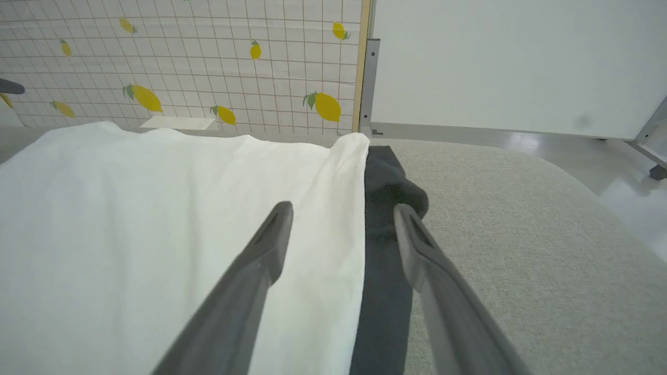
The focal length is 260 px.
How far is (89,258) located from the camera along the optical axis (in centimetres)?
17.2

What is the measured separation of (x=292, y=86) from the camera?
2.541ft

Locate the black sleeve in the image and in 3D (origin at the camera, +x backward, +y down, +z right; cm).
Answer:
(385, 260), at (-16.8, 4.8, 3.5)

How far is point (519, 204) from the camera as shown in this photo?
0.808 feet

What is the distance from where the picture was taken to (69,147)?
0.289 meters

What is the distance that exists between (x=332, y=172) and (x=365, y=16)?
0.582m

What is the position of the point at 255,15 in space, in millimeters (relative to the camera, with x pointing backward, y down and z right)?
(-660, -453, -203)

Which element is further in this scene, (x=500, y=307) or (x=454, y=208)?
(x=454, y=208)

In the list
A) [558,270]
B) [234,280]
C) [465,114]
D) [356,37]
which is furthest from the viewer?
[465,114]

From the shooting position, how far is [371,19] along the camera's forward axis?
770 mm

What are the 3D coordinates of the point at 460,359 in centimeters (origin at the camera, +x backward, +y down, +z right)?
(-5.7, 3.9, 2.9)

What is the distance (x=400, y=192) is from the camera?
185mm

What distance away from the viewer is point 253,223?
0.663ft

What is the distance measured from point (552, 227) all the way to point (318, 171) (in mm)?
223

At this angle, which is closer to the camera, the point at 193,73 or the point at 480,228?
the point at 480,228

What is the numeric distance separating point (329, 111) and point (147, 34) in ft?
1.845

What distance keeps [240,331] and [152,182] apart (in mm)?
234

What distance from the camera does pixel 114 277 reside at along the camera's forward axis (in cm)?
16.2
